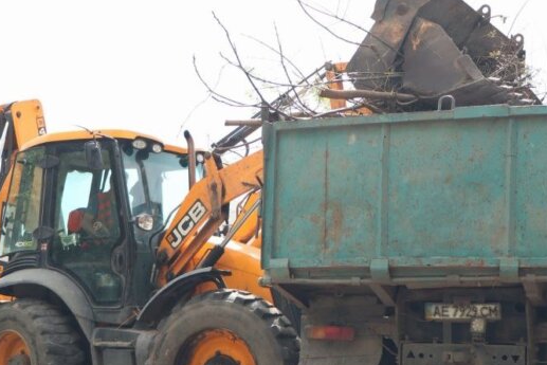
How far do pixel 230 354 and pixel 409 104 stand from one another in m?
2.83

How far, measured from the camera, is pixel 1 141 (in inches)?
465

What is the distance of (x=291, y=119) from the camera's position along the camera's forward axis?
8.14m

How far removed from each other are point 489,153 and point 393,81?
1758mm

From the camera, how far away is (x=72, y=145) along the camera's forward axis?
34.3ft

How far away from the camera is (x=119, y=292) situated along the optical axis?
1006cm

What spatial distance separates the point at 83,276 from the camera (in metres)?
10.3

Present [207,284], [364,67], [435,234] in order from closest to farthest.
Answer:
[435,234] → [364,67] → [207,284]

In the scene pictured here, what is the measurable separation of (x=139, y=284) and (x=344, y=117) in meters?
3.85

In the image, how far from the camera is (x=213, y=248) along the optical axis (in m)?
9.82

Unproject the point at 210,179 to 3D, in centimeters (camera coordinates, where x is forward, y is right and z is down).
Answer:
(959, -61, -3)

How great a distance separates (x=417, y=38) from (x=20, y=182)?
5027mm

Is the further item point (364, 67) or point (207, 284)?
point (207, 284)

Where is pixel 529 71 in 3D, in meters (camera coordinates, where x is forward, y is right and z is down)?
(8.31, 2.15, -0.93)

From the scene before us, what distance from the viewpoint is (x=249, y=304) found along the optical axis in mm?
8822

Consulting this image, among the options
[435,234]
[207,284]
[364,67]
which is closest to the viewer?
[435,234]

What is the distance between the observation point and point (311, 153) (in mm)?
7021

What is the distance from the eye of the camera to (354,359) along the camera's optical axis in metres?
7.23

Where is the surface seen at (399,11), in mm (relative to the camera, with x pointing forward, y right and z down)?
(8198, 1038, -1411)

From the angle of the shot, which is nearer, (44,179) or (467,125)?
(467,125)

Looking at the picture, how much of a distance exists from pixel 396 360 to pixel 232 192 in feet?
8.99

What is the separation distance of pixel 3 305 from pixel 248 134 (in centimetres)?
323
